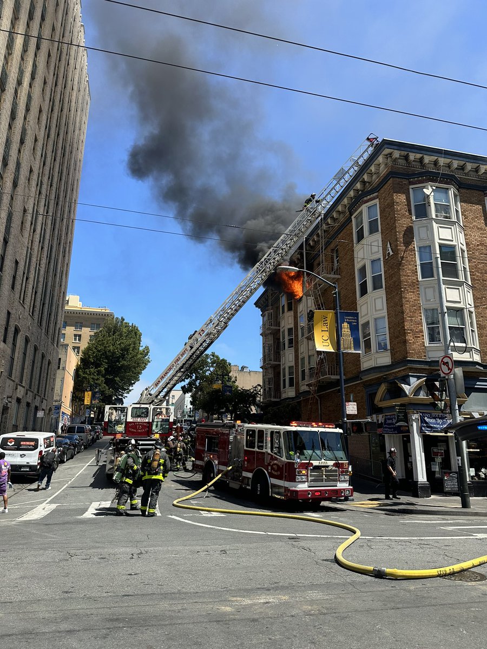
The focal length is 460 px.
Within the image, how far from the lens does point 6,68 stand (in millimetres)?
24734

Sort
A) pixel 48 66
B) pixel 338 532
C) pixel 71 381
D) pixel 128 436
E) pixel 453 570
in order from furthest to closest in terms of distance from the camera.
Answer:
pixel 71 381
pixel 48 66
pixel 128 436
pixel 338 532
pixel 453 570

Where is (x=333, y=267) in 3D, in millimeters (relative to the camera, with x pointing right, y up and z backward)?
(5717, 3644, -29250)

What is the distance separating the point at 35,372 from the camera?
119ft

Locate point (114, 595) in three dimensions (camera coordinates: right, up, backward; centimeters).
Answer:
(-148, -310, -524)

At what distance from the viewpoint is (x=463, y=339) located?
69.2 ft

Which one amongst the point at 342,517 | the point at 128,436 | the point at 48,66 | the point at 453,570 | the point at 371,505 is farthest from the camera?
the point at 48,66

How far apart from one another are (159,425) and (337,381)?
11010 mm

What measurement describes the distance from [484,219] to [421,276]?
5359 mm

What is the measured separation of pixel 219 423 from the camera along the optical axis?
57.3ft

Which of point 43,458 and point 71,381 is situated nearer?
point 43,458

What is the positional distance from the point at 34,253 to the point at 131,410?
16.7 m

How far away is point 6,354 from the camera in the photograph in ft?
89.2

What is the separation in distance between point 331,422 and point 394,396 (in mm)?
7571

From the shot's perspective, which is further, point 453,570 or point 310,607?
point 453,570

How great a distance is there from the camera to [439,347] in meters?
20.6

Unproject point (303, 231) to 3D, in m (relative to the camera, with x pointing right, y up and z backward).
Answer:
(3.54, 5.53, -27.12)

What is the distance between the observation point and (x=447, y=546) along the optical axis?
8422 mm

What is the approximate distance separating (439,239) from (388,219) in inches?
103

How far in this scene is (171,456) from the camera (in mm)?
22312

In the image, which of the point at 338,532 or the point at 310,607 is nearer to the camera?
the point at 310,607

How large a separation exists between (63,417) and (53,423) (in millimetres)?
7809

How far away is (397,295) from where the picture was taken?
21.6 meters
